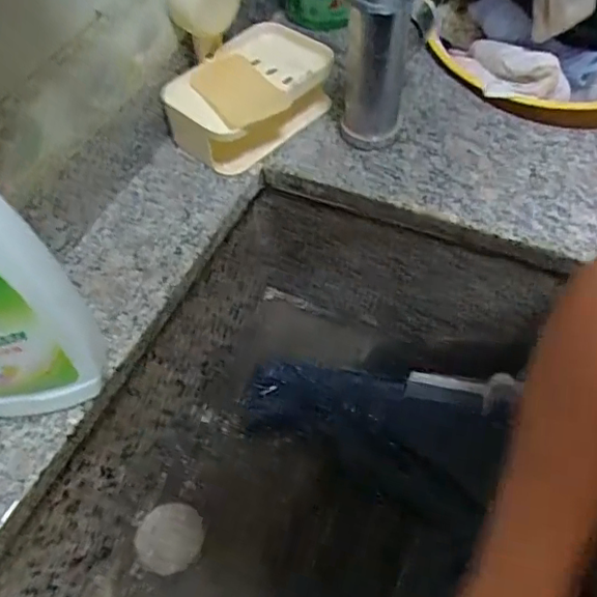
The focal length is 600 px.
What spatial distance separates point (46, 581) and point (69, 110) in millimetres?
322

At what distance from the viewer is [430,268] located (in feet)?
1.680

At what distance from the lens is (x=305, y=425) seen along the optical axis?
553 mm

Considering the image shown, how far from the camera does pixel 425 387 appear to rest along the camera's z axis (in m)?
0.539

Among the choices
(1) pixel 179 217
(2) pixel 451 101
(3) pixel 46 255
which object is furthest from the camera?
(2) pixel 451 101

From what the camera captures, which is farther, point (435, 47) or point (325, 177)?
point (435, 47)

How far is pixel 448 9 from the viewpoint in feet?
1.971

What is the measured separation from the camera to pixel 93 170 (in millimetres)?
439

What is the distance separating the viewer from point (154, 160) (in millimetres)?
494

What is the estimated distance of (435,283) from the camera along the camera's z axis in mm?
523

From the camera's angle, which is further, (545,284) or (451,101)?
(451,101)

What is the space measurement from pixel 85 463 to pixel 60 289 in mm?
157

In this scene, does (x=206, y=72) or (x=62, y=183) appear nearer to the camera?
(x=62, y=183)

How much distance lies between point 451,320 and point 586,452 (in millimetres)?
214

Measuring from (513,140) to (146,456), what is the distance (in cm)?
40.4

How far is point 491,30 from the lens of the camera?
22.61 inches

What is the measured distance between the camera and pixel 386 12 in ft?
1.319

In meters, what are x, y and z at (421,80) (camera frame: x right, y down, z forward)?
(0.112, -0.198, 0.545)

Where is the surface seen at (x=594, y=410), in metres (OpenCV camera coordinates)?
(0.169, 0.064, 0.343)

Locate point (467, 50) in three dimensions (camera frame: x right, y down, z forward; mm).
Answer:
(166, -242, 585)

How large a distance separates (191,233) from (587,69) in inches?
14.96

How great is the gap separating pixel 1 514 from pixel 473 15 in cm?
57.7

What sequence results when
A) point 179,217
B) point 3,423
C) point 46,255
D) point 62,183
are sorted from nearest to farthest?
point 46,255 → point 3,423 → point 62,183 → point 179,217
